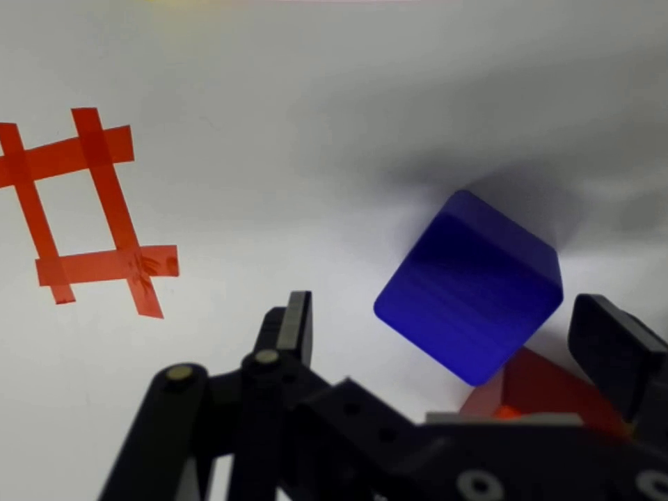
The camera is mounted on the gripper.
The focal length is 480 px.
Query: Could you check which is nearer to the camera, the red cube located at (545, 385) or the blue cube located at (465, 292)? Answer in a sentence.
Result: The blue cube is nearer.
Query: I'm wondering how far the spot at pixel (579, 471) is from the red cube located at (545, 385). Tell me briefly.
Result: Approximately 12.8 centimetres.
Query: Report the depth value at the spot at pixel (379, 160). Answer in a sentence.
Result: The camera is 21.1 centimetres from the spot at pixel (379, 160).
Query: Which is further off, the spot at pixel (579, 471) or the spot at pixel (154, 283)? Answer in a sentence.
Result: That would be the spot at pixel (154, 283).
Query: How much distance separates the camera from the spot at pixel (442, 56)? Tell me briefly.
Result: 18.9 centimetres.
